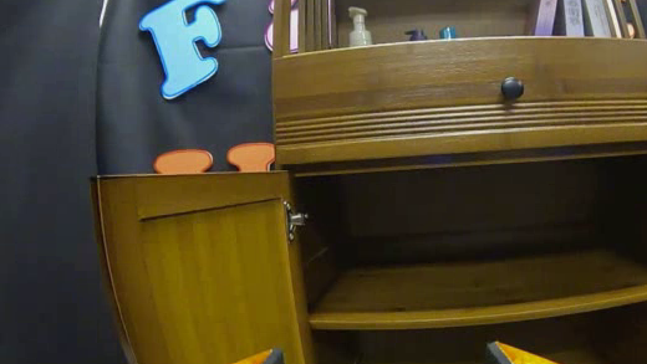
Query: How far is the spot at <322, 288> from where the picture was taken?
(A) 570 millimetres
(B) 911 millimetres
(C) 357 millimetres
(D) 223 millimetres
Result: A
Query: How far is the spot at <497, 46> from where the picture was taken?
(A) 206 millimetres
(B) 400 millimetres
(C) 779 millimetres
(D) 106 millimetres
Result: B
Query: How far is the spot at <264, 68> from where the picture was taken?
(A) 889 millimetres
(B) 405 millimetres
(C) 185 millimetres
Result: A
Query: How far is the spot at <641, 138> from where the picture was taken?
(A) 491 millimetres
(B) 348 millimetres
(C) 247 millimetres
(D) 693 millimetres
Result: B
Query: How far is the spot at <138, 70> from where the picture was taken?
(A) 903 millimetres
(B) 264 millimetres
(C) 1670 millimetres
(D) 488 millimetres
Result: A
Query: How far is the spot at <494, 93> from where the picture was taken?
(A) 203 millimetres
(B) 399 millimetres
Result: B
